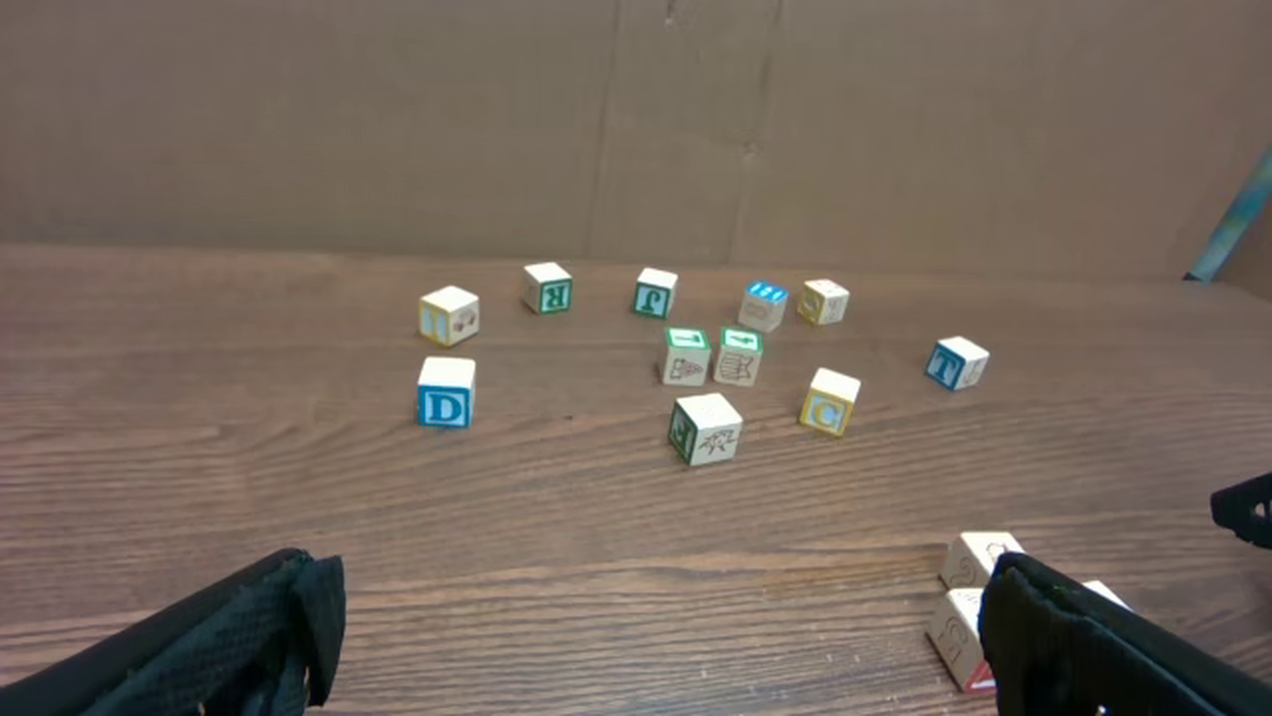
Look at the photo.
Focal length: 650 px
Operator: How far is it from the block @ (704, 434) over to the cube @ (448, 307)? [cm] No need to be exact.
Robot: I'd say 20 cm.
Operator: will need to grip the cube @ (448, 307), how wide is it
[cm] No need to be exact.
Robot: 4 cm
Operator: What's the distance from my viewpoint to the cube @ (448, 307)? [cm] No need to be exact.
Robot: I'd estimate 45 cm.
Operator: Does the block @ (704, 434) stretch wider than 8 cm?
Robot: No.
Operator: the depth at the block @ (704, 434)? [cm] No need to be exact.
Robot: It's about 37 cm away.
